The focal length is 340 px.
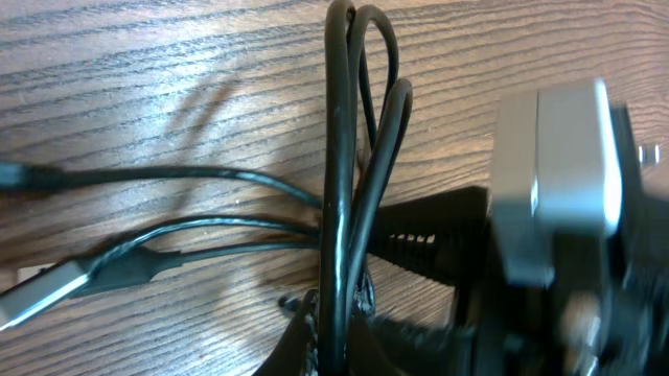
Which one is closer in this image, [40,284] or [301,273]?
[40,284]

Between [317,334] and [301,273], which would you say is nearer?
[317,334]

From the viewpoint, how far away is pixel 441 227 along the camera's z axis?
144mm

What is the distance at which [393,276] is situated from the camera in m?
0.214

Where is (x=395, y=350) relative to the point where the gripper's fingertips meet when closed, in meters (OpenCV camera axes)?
(0.021, 0.019, 0.015)

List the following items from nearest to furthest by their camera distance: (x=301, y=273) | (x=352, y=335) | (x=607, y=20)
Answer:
(x=352, y=335) → (x=301, y=273) → (x=607, y=20)

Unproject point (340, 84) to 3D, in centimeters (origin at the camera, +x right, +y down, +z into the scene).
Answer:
(0.1, -2.5, 8.2)

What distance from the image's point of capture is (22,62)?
111mm

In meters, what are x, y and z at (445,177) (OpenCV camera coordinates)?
(0.077, -0.008, 0.237)

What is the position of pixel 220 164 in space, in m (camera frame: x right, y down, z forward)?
(-0.051, -0.011, 0.149)

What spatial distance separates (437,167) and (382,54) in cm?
8.3

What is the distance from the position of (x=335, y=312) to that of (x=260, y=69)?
123 millimetres

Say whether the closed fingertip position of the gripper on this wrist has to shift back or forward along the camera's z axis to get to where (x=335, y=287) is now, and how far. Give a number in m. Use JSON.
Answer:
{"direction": "back", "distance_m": 0.024}

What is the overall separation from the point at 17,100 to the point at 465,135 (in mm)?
241

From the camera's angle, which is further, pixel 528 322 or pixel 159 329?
pixel 159 329

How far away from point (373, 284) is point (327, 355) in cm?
13.9

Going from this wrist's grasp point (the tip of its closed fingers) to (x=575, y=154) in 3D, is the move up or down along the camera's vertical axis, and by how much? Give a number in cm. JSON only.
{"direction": "up", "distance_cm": 4.1}

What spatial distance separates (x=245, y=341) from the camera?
0.162 m

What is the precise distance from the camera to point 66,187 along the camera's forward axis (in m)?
0.120

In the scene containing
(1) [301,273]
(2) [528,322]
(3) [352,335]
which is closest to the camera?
(3) [352,335]

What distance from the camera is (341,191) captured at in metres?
0.075

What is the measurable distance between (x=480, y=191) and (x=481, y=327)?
2.25 inches

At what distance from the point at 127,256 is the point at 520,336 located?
0.465ft

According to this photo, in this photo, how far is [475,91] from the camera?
9.78 inches

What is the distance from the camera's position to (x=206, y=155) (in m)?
0.146

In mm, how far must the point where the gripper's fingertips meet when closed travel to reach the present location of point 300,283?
84

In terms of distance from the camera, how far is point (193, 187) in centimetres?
14.4
